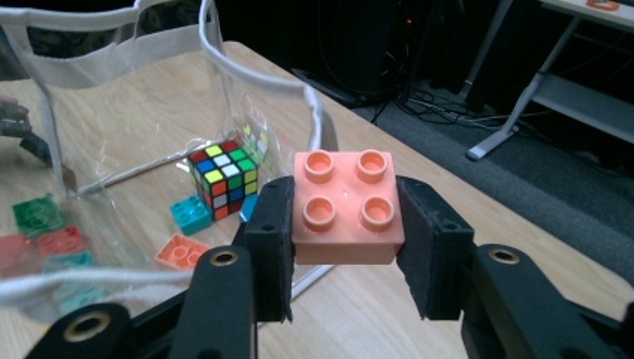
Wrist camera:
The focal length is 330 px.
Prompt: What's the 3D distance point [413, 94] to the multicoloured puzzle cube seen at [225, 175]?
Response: ~203.0cm

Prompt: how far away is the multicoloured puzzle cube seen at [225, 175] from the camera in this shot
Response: ~33.1cm

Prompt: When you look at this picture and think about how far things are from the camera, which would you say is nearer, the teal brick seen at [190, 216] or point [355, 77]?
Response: The teal brick seen at [190, 216]

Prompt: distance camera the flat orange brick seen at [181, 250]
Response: ~30.4cm

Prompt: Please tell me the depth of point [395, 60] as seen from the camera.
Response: ~193.9cm

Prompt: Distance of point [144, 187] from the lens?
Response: ~37.8cm

